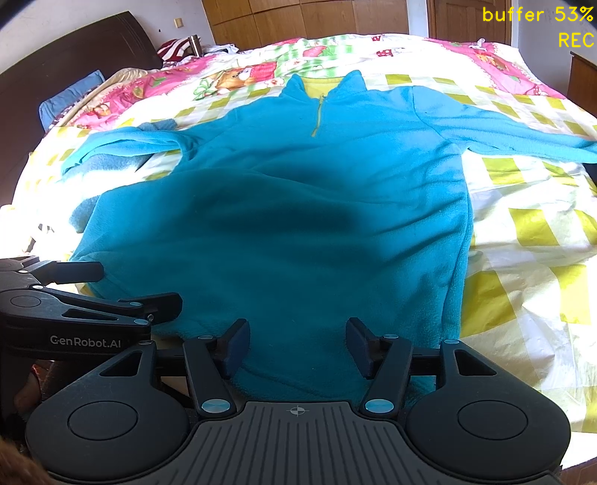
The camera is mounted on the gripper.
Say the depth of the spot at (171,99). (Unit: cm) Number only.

69.3

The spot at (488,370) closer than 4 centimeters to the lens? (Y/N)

N

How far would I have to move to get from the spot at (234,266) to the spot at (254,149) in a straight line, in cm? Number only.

22.2

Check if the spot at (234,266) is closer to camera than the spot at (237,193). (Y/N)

Y

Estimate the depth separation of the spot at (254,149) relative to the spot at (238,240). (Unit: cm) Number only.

12.0

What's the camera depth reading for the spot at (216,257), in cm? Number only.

26.2

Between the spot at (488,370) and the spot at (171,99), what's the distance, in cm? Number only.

93.1

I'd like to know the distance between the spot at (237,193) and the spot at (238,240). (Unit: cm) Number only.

5.5

